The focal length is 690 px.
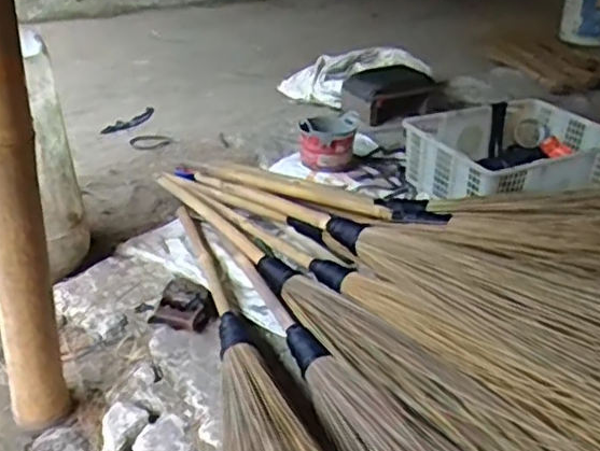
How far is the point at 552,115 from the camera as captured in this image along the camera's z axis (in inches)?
64.92

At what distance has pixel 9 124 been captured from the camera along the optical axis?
828 millimetres

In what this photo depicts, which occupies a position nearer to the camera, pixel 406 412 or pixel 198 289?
pixel 406 412

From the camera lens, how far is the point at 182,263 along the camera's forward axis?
1318mm

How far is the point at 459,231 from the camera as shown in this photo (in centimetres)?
119.7

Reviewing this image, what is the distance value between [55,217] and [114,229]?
22.3cm

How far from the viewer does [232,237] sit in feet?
4.427

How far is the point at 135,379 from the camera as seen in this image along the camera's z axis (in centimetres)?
110.3

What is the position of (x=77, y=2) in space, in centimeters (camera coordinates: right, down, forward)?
(-86.2, -86.2, 264.4)

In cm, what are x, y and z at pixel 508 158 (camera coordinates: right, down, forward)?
(49.3, -15.7, 162.2)

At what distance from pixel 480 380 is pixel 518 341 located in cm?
7.5

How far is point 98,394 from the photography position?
1100mm

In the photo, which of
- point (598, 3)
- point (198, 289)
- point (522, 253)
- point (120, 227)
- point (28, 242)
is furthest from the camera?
point (598, 3)

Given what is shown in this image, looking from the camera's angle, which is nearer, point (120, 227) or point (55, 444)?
point (55, 444)

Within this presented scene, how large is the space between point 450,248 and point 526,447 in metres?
0.366

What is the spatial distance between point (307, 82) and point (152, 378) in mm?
1185

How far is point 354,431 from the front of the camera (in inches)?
36.14

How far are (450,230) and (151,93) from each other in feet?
4.533

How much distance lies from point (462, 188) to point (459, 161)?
0.060 m

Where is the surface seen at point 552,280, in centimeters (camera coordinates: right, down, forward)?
(37.1, 8.1, 101.2)

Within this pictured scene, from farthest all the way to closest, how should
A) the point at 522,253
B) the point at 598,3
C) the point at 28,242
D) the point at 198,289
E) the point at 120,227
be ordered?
1. the point at 598,3
2. the point at 120,227
3. the point at 198,289
4. the point at 522,253
5. the point at 28,242

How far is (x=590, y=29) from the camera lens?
2.252 meters
